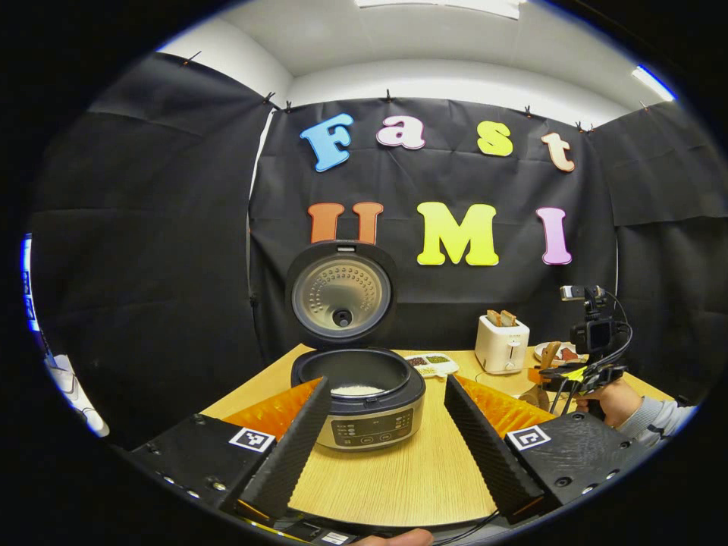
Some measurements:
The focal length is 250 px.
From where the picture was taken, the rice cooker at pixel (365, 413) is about 11in away.
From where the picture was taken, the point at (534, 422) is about 3in away.
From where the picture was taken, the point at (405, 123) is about 36in away.
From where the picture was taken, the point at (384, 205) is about 37in away.
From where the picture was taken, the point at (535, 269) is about 31in away.
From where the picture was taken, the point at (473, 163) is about 34in away.
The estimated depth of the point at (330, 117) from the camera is 38in.
